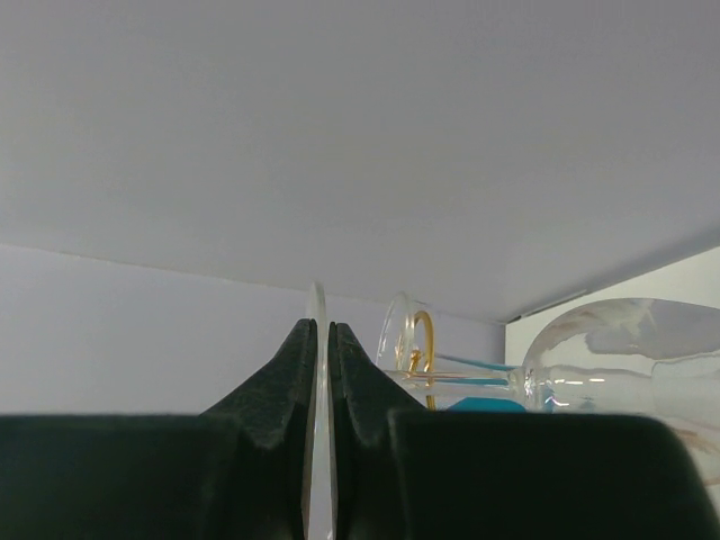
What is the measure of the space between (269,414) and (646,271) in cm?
61.6

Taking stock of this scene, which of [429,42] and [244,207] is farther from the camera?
[244,207]

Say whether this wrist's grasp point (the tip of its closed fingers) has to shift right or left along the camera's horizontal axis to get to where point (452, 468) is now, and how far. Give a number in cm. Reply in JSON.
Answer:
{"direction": "right", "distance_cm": 1.8}

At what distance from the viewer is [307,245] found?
642 millimetres

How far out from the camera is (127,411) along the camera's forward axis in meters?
0.718

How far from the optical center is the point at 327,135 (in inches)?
16.12

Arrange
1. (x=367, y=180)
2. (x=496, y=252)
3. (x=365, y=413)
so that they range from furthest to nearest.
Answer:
(x=496, y=252)
(x=367, y=180)
(x=365, y=413)

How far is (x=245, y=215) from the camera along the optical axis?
57.3 centimetres

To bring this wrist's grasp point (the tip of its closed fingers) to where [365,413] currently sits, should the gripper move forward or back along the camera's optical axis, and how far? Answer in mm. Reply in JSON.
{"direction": "back", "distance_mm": 71}

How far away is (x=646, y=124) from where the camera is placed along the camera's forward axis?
0.362 metres

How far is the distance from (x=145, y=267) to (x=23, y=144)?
34.8cm

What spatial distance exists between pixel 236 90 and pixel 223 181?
5.93 inches

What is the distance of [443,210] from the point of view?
1.701 feet

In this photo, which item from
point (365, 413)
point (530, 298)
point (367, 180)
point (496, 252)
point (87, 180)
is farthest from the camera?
point (530, 298)

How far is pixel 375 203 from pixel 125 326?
479 millimetres

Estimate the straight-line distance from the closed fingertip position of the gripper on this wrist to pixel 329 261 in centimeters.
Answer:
54.2

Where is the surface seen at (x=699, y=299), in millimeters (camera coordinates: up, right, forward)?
(-30, 339, 504)

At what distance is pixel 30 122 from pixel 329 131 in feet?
0.890

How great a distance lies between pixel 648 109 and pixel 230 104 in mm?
305

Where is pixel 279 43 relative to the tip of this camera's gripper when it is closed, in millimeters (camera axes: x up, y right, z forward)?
(167, -41, 168)

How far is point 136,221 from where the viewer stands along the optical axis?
61.3cm

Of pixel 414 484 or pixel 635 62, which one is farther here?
pixel 635 62

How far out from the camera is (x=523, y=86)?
1.096ft

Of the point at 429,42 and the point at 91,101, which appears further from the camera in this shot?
the point at 91,101

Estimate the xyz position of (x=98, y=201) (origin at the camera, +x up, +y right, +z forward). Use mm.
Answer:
(82, -316, 569)

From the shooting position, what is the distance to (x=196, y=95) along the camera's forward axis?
371 millimetres

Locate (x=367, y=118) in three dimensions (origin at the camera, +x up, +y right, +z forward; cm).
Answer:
(11.8, 0.5, 38.3)
